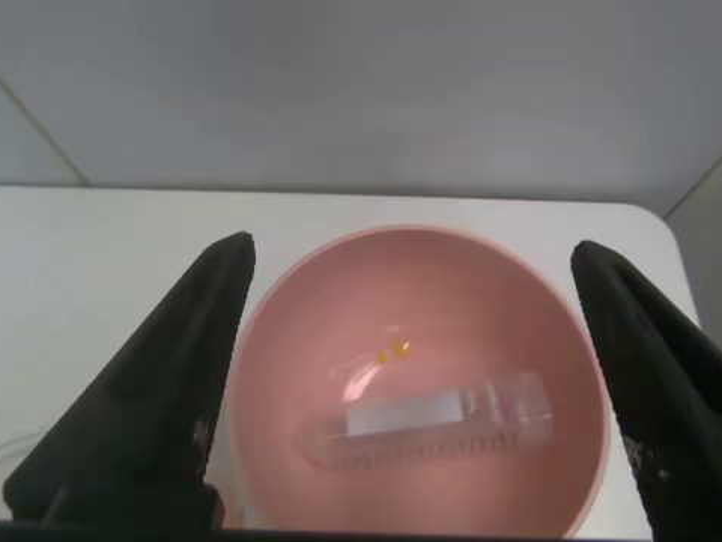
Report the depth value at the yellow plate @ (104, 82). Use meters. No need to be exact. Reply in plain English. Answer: This photo doesn't show any yellow plate.
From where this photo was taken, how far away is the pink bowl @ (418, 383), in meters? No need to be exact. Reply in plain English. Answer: It's 0.25 m away.
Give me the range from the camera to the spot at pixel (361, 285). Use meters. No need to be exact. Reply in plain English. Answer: The spot at pixel (361, 285) sits about 0.24 m away.
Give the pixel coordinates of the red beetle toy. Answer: I can't see the red beetle toy here.
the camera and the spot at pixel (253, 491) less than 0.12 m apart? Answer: No.
